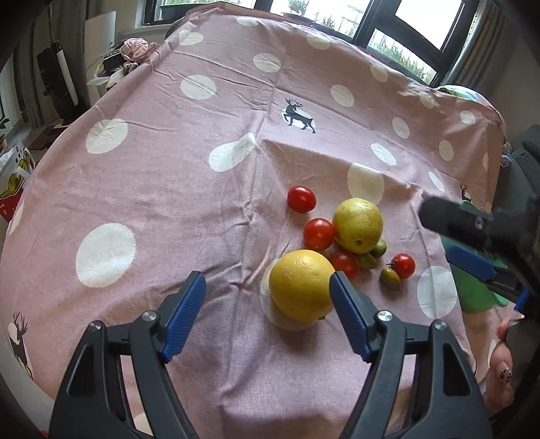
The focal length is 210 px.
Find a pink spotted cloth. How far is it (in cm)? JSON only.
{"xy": [173, 177], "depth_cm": 21.3}
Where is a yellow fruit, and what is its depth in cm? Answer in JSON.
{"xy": [300, 276], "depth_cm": 13.4}
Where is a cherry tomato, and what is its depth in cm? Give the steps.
Position in the image: (300, 197)
Edge pixels: (287, 199), (315, 199)
Apparent span = 315 − 287 = 28 px
True span ≈ 3.1 cm
Depth = focal length × true span / apparent span = 210 × 3.1 / 28 = 23.2 cm
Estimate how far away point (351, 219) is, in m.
0.182
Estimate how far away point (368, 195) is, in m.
0.267
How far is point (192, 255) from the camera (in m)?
0.150
